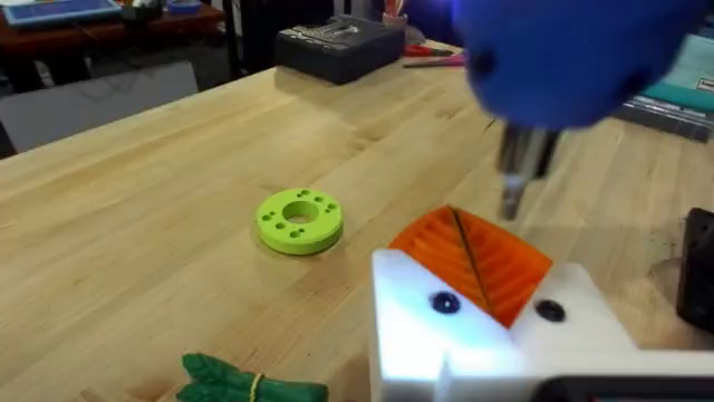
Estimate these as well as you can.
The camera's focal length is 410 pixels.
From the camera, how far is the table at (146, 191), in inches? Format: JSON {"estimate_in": 18.2}
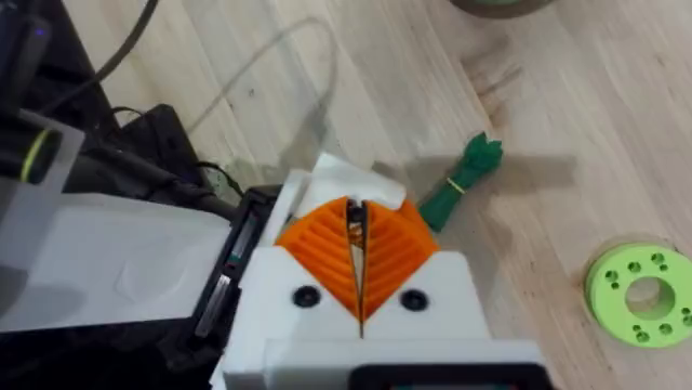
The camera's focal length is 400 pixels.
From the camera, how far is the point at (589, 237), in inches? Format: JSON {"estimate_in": 14.1}
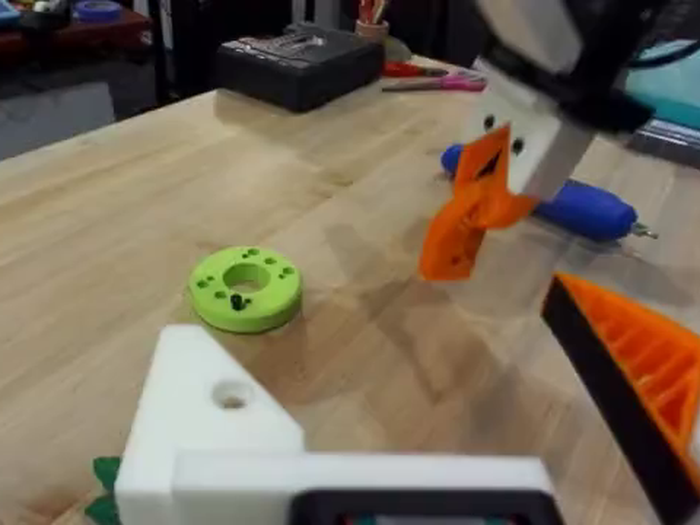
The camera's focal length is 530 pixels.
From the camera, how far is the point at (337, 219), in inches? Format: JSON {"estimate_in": 21.1}
